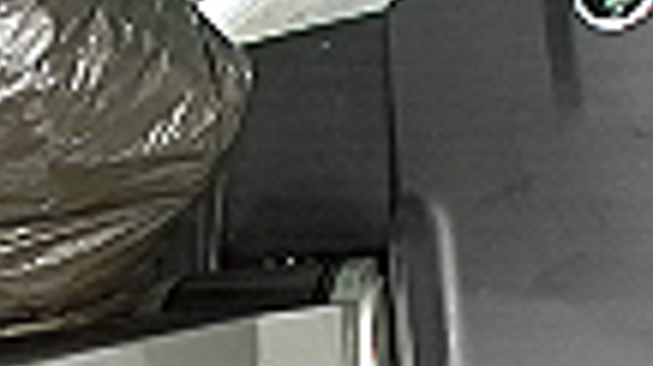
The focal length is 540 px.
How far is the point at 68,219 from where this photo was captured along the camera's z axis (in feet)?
0.851

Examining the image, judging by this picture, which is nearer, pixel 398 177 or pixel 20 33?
pixel 20 33

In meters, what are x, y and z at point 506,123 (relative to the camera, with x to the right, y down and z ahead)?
(0.138, -0.046, 0.413)

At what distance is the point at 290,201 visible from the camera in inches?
19.88

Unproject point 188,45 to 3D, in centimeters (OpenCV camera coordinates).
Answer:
(-6.8, -6.8, 27.7)

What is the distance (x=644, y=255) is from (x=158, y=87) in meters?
0.322

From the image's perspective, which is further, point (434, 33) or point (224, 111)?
point (434, 33)

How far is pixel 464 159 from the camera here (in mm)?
419

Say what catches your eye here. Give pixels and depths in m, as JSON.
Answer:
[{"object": "trash bag", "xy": [14, 129], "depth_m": 0.233}]

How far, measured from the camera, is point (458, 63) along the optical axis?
1.445 feet

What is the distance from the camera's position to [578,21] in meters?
0.407

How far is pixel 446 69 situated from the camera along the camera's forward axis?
1.452 ft

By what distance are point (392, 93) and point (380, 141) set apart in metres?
0.048

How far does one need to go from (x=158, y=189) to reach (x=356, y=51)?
0.287 metres

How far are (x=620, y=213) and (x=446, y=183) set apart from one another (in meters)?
0.124

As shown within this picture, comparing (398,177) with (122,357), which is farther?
(398,177)

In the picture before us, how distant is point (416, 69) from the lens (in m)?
0.451

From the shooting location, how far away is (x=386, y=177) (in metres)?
0.476
